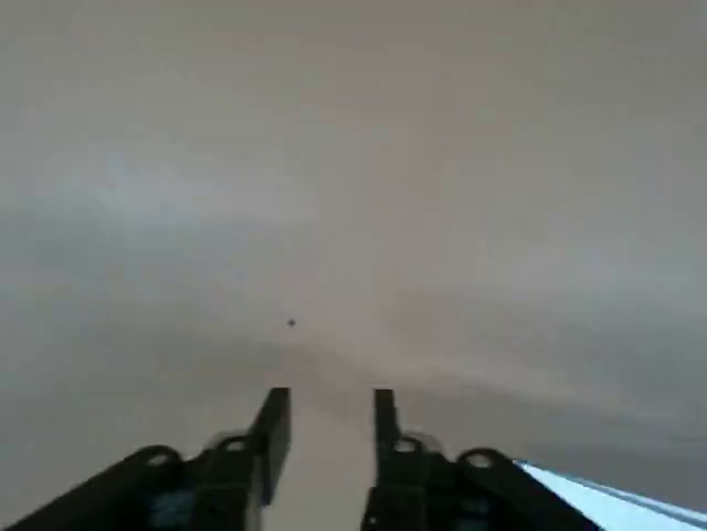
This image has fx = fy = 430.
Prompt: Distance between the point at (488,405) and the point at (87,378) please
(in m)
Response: 0.224 m

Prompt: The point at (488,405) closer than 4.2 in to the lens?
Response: No

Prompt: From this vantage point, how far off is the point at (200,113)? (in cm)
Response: 23.6 cm

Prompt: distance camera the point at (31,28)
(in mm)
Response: 242 mm

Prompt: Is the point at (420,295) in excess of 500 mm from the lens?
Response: No

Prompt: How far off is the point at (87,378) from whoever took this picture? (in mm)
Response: 243 mm

